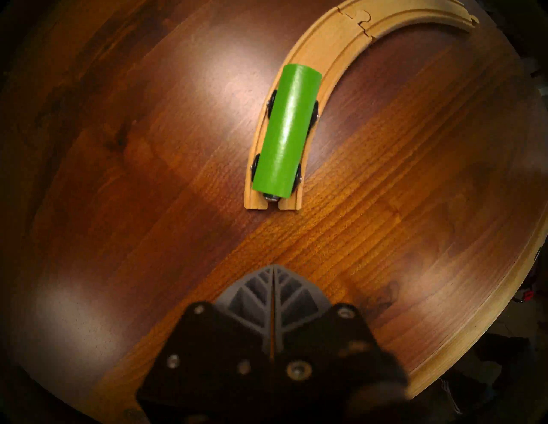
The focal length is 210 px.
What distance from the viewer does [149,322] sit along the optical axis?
167 mm

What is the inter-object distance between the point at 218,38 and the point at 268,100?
2.81 inches

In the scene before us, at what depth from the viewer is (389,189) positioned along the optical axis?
0.15 meters

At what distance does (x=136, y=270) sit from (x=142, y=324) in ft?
0.17

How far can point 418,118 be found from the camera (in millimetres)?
149

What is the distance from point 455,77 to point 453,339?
0.826 feet

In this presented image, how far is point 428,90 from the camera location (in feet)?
0.48

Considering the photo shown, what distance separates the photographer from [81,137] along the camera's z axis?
0.497 ft

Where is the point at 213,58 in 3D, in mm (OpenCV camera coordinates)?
(-46, -120, 145)

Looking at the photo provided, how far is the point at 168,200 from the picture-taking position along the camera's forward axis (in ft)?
0.51

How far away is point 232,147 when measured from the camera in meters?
0.15

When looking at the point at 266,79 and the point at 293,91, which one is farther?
the point at 266,79

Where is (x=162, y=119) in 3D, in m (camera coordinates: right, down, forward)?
(-0.086, -0.072, 0.150)

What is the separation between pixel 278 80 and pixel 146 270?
17.9 centimetres

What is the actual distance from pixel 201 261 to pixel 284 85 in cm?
13.9

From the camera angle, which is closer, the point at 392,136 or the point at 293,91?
the point at 293,91

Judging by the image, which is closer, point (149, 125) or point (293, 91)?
point (293, 91)

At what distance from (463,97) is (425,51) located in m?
0.05

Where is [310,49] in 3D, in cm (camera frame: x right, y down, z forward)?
(2.7, -11.7, 13.4)

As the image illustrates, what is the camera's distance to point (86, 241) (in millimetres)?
161

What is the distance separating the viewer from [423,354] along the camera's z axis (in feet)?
0.56
